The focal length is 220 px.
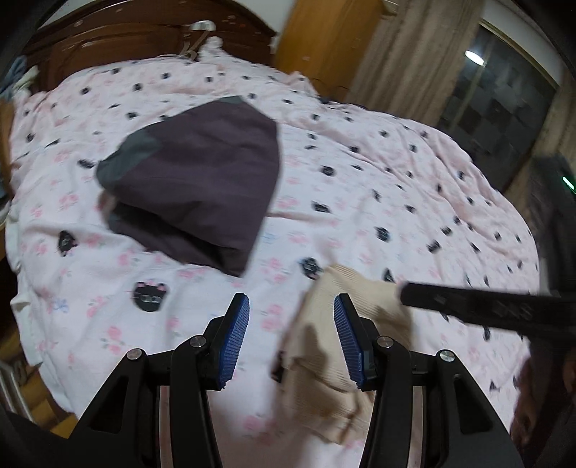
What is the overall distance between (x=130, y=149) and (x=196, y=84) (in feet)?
2.23

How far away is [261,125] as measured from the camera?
24.1 centimetres

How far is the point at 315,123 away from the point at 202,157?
56.1cm

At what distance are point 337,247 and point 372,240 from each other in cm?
10.2

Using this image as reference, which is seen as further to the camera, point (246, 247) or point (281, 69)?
point (281, 69)

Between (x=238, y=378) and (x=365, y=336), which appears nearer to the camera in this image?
(x=365, y=336)

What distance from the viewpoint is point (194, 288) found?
16.6 centimetres

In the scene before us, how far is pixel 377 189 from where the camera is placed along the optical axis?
0.48 meters

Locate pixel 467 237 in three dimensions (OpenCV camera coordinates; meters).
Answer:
(0.521, -0.018, 0.487)

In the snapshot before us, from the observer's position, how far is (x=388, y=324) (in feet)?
0.54

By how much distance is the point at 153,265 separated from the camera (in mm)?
168

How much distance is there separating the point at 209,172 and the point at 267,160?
7.8 centimetres

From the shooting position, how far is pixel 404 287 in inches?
5.86

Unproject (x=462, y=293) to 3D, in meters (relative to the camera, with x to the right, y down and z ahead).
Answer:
(0.099, 0.029, 0.095)

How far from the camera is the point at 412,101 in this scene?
1.38 meters

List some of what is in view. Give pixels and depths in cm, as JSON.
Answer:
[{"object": "cream knit", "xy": [322, 334], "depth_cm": 15.5}]

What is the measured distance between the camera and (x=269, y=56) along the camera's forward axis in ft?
3.77

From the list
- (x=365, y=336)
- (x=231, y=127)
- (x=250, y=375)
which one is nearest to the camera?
(x=365, y=336)
